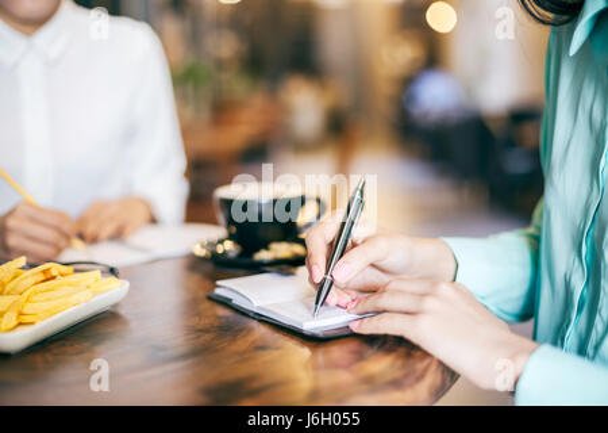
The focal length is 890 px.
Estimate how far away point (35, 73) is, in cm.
141.0
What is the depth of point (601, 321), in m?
0.814
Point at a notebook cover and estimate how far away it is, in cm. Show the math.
Position in the image: (285, 325)
Edges: (207, 297), (351, 334)
Size in the image = sqrt((351 - 207)^2 + (334 - 297)^2) = 149 px
Actual size: about 13.2 cm
Distance from the camera = focal length * actual size / size in the image = 890 * 13.2 / 149 = 78.8 cm
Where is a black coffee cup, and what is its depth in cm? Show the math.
Position in the image: (262, 213)
Edges: (216, 213), (323, 213)
Size in the image = 323 - 216 = 107 px
Actual size: about 12.5 cm
Distance from the camera = focal length * actual size / size in the image = 890 * 12.5 / 107 = 104.0 cm
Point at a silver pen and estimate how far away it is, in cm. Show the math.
Position in the image: (341, 244)
Edges: (314, 315), (364, 177)
Size in the image = sqrt((364 - 314)^2 + (315 - 177)^2) = 147 px
Actual size: about 13.5 cm
Distance from the camera = focal length * actual size / size in the image = 890 * 13.5 / 147 = 81.7 cm
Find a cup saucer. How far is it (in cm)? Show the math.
Position in the image: (241, 260)
Edges: (192, 251), (304, 260)
Size in the image = sqrt((304 - 192)^2 + (260 - 251)^2) = 112 px
Actual size: about 13.3 cm
Distance from the camera = focal length * actual size / size in the image = 890 * 13.3 / 112 = 105.7 cm
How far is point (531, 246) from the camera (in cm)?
96.3
